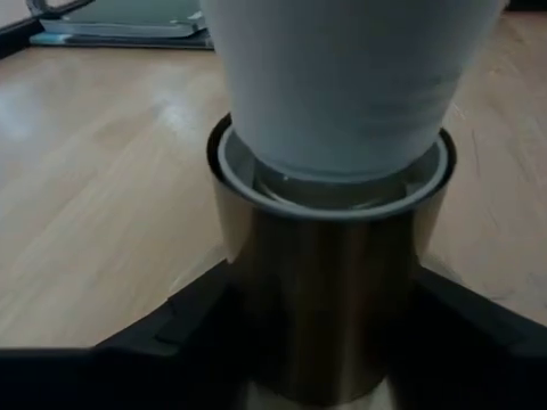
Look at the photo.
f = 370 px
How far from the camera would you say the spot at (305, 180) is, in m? 0.061 metres
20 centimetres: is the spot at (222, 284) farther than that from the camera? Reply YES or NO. NO
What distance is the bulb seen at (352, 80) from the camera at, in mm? 48 millimetres
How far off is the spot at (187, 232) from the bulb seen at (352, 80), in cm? 12.4 centimetres
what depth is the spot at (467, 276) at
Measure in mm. 135 millimetres
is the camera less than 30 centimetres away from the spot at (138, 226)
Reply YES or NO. YES
